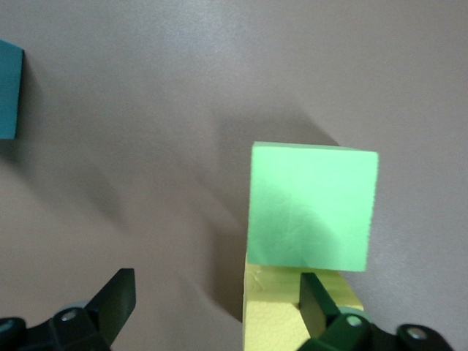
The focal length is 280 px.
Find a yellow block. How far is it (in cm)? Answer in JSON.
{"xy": [273, 323], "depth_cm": 14.0}
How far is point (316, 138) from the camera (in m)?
0.191
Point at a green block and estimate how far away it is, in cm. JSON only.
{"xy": [312, 191], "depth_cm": 13.4}
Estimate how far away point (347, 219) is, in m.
0.135
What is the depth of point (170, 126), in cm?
19.2
